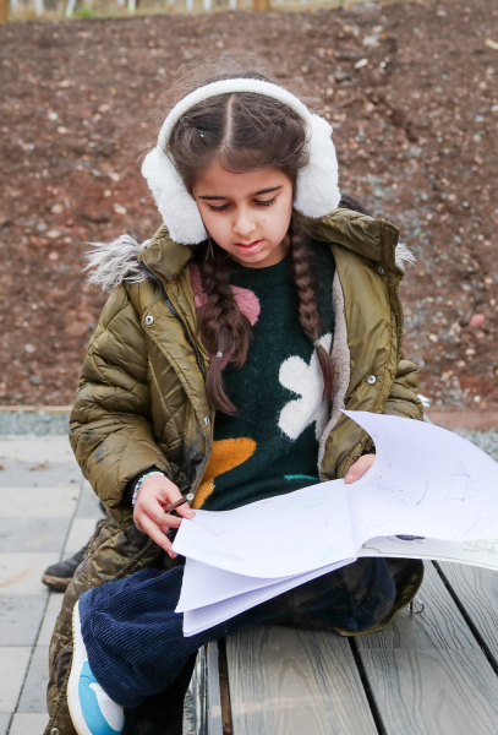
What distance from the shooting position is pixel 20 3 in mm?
7203

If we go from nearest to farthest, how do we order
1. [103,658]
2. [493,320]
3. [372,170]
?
[103,658] < [493,320] < [372,170]

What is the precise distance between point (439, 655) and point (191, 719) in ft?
3.39

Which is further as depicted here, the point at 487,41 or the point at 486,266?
the point at 487,41

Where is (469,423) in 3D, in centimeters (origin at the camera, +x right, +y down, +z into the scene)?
(116, 29, 420)

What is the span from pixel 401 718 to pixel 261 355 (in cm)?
82

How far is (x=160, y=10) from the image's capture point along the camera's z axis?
24.0 ft

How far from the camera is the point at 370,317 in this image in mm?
1761

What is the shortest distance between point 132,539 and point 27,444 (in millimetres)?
2289

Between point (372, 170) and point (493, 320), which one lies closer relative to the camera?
point (493, 320)

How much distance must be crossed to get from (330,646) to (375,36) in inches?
243

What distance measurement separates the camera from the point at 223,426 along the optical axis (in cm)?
180

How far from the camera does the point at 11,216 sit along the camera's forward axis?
5465 millimetres

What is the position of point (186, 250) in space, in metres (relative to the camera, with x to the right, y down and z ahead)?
(-0.14, -0.26, 1.77)

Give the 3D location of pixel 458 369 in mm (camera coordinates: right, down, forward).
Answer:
(1212, 11, 4637)

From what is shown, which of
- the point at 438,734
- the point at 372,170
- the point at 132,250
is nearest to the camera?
the point at 438,734

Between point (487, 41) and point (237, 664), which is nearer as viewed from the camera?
point (237, 664)

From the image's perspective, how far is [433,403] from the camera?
14.6 ft

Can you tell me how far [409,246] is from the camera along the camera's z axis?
5.28 meters

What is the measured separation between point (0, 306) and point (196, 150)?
3716 mm

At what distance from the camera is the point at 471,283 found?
16.5 ft

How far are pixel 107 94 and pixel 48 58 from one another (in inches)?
27.9

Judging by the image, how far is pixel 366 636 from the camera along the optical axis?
1.49 metres
